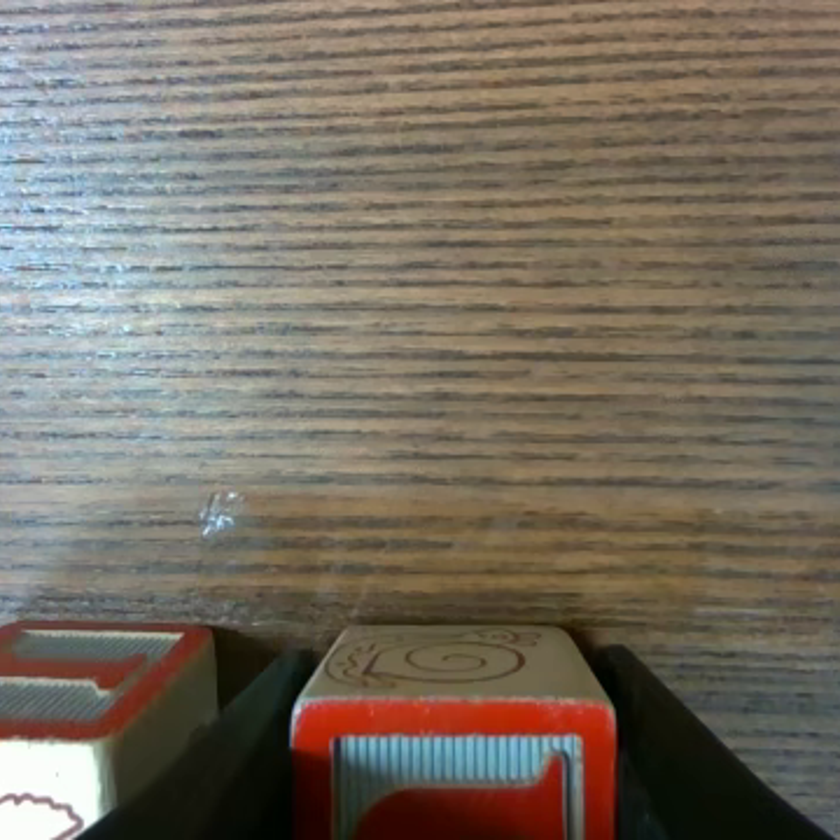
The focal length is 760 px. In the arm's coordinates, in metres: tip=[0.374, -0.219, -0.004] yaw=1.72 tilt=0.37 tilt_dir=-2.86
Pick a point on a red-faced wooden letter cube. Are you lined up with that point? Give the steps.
Red-faced wooden letter cube: pixel (451, 715)
Where the gripper would land: (452, 690)
Error right in the picture ≈ 0.001 m
Error up in the picture ≈ 0.009 m (measured parallel to the ground, though from here the point appears below the landing spot)
Picture right, in the arm's axes = (cos(yaw), sin(yaw)) = (cos(1.72), sin(1.72)) = (-0.149, 0.989)
Picture up, in the arm's axes = (-sin(yaw), cos(yaw)) = (-0.989, -0.149)
Move = error right × picture right + error up × picture up = 0.001 × (-0.149, 0.989) + 0.009 × (-0.989, -0.149) = (-0.009, 0.000) m
New position = tip + move = (0.374, -0.219) + (-0.009, 0.000) = (0.365, -0.219) m
Distance to move = √((-0.009)² + 0.000²) = 0.009 m
Lined up (within 0.02 m)? 0.009 < 0.02, so yes
